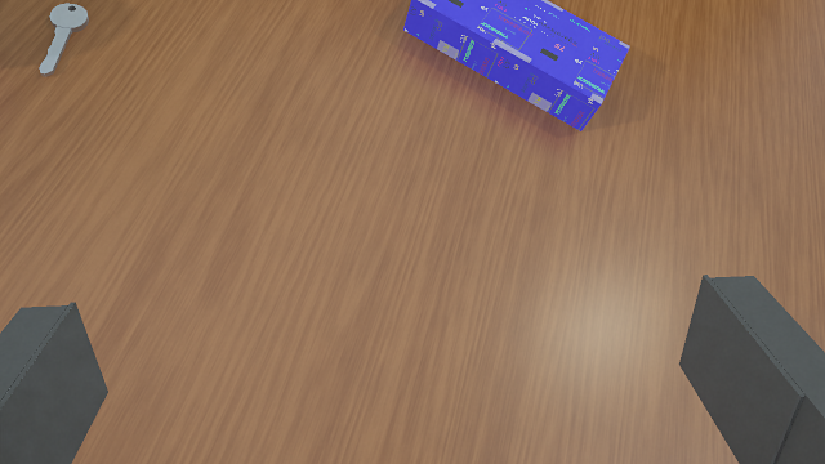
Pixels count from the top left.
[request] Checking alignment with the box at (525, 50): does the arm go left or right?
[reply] right
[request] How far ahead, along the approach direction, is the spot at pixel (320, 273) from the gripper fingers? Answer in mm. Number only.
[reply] 162
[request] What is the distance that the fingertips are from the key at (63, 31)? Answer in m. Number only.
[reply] 0.311
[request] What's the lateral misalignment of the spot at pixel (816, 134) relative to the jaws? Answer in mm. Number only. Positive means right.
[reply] 300
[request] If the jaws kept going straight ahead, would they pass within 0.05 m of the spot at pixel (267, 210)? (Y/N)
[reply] N
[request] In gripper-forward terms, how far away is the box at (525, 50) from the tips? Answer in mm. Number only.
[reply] 278
